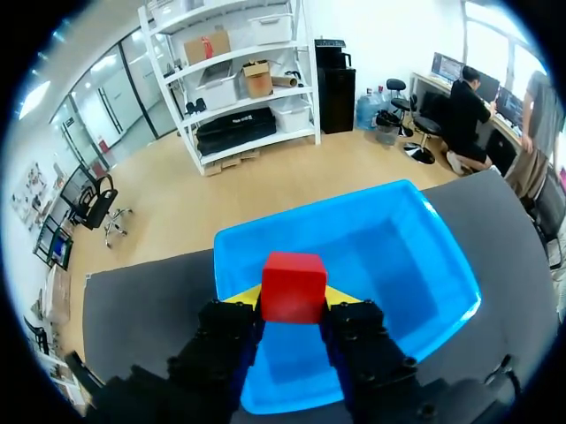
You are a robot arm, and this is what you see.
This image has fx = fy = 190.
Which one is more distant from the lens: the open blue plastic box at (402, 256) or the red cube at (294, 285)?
The open blue plastic box
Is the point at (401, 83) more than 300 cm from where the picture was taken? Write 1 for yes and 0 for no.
0
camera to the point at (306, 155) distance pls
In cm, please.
150.2 cm
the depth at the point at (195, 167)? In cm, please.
163.0 cm
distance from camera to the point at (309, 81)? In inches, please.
47.5 in
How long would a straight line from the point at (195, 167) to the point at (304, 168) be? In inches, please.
42.5 in
